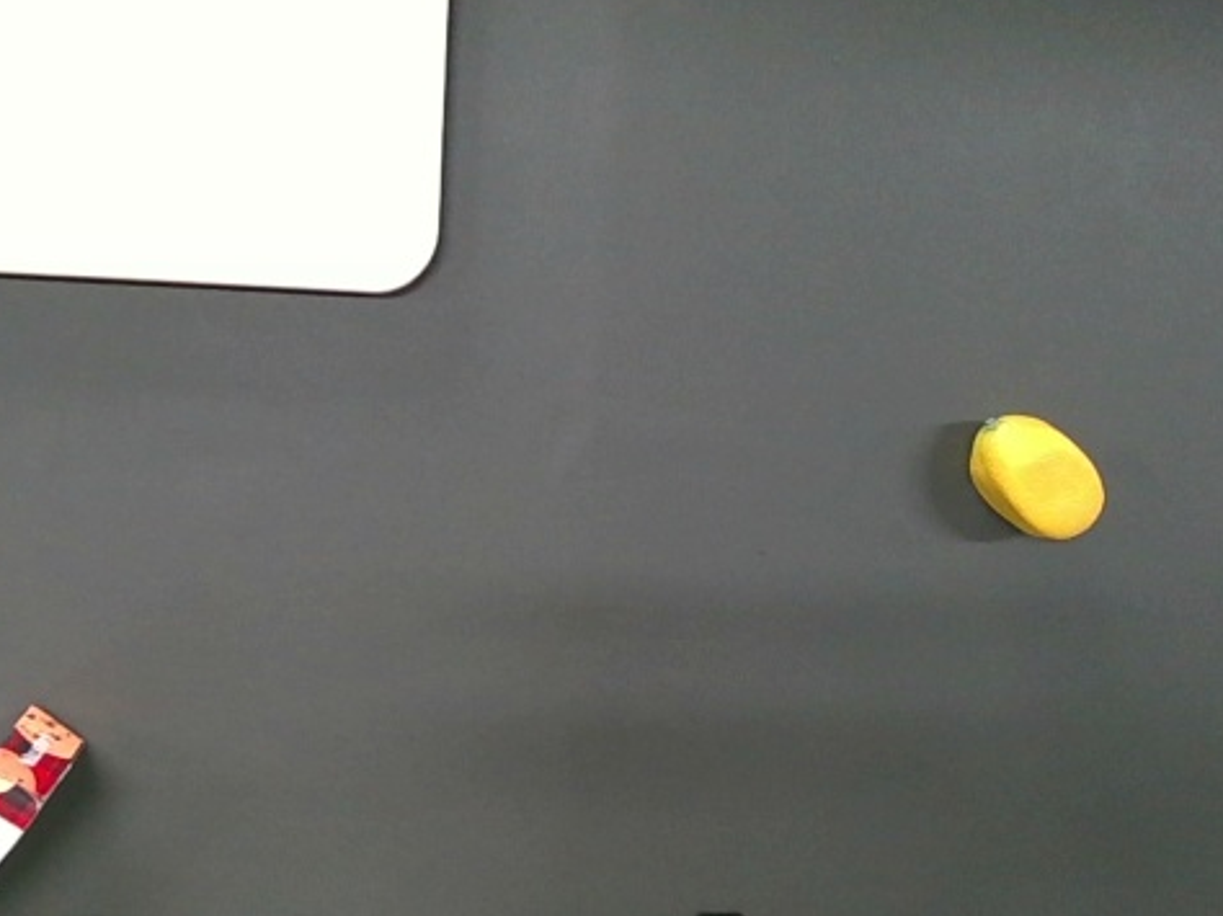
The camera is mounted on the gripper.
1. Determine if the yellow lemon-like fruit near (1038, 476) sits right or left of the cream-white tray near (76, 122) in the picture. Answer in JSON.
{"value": "right"}
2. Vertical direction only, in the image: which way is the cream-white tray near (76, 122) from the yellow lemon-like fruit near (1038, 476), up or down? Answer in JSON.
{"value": "up"}
